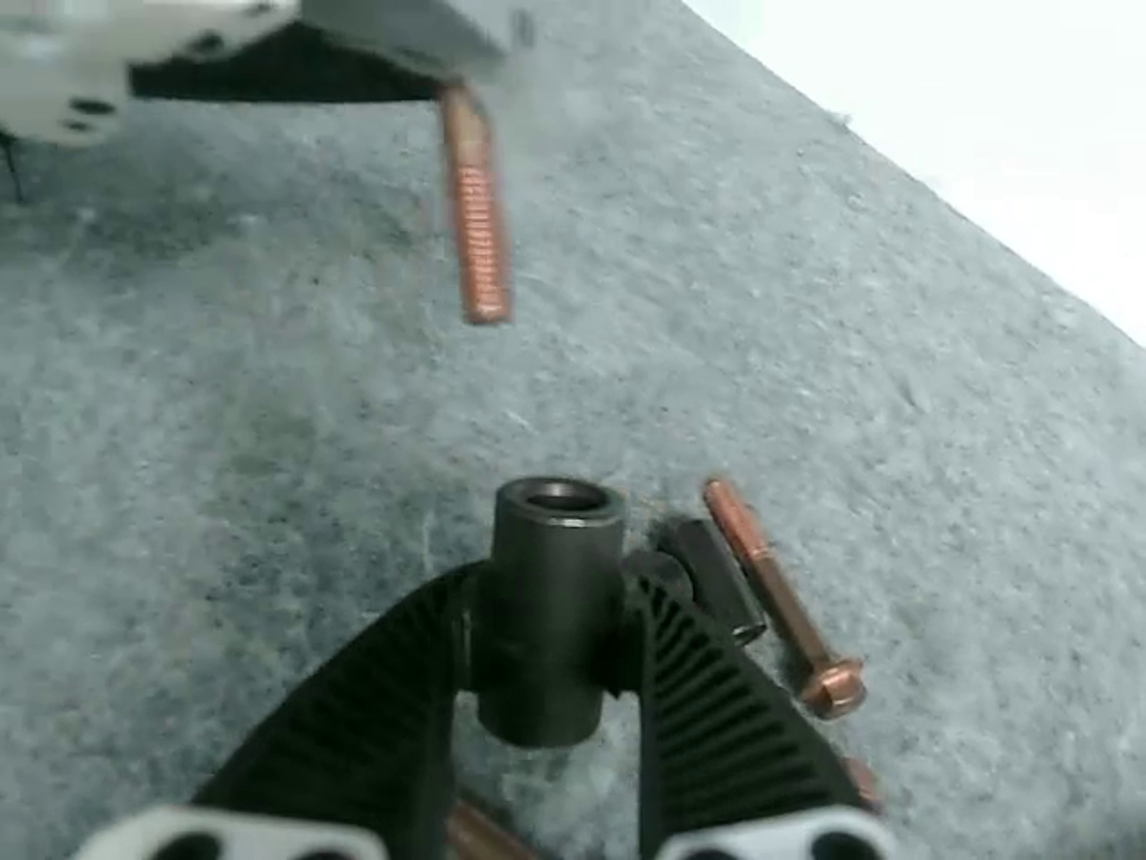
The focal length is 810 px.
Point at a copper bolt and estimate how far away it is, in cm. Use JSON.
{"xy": [833, 690], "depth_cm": 20.7}
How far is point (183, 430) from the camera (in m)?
0.209
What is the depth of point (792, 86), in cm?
46.4
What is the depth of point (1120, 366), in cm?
38.0
